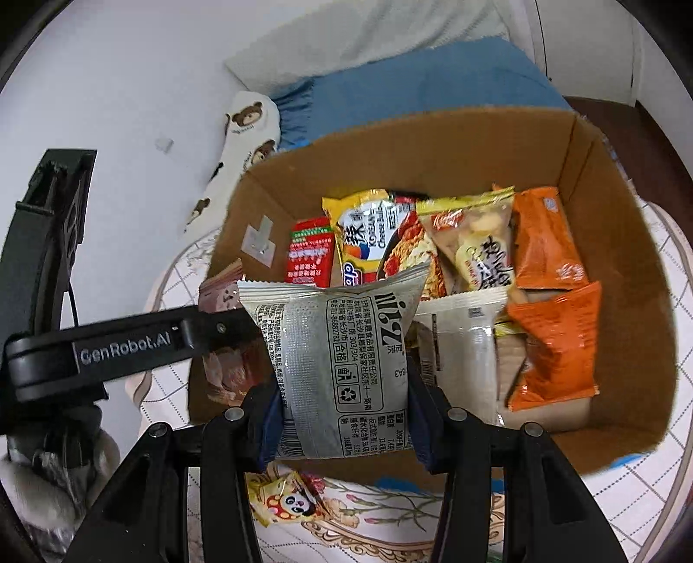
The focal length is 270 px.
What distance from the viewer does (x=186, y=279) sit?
38.0 centimetres

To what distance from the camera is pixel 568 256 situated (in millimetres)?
169

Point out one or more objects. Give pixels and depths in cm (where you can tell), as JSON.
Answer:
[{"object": "clear biscuit bag", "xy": [471, 247]}, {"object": "small panda-print packet", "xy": [285, 497], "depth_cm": 22.4}, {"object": "silver packet", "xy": [333, 346], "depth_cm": 9.6}, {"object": "white packet", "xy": [458, 346], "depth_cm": 17.0}]

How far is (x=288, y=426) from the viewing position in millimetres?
94

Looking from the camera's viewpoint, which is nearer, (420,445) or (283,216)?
(420,445)

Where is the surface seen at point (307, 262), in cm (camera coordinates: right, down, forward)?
(-4.1, -3.3, 28.8)

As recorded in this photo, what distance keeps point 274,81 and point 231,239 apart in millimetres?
1500

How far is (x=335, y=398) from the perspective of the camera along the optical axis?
0.305ft

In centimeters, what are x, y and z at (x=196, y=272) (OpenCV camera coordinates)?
(-23.4, -3.2, 37.5)

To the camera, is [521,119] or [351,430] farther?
[521,119]

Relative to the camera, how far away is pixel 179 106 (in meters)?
0.851

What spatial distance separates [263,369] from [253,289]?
54 mm

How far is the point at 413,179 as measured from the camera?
0.788 feet

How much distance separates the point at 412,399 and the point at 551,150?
0.246m

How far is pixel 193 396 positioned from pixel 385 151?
26.1 cm

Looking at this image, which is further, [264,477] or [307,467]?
[264,477]

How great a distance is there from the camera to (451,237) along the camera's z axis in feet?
0.657

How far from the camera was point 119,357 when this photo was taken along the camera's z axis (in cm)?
6.8
